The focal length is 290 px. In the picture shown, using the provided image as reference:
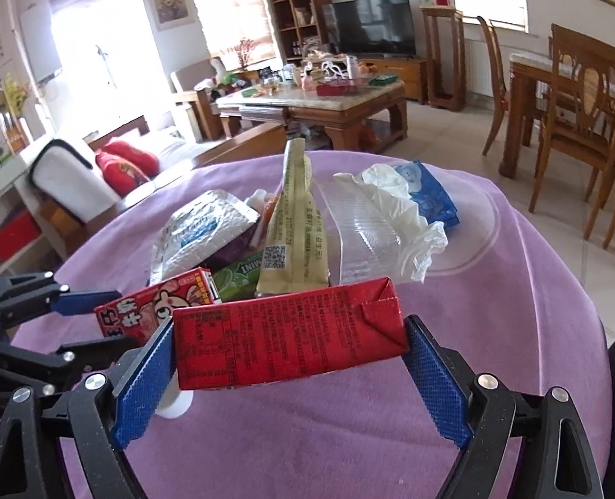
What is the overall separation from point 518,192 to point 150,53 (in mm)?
3815

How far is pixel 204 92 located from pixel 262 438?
3086mm

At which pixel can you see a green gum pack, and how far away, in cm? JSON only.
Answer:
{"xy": [239, 279], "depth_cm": 21.1}

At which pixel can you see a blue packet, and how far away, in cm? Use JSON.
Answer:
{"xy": [434, 203], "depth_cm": 23.6}

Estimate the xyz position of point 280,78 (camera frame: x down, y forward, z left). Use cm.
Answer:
(-150.5, 226.8, 21.9)

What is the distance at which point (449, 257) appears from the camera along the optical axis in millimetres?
219

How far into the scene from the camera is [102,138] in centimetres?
211.4

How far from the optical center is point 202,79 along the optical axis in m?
2.986

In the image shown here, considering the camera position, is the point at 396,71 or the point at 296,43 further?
the point at 296,43

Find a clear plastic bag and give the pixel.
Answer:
(372, 227)

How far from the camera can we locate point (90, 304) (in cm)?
16.7

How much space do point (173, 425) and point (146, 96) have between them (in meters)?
3.645

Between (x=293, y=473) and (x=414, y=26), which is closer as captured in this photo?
(x=293, y=473)

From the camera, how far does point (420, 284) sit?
0.682ft

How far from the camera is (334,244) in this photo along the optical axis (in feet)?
0.680

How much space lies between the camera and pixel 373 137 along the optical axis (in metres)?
1.888

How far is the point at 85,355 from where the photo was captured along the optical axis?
0.414ft

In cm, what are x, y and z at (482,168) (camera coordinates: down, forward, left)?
(-53.9, 168.7, -119.4)

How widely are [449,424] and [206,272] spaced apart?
0.157 metres

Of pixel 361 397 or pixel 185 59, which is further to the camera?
pixel 185 59
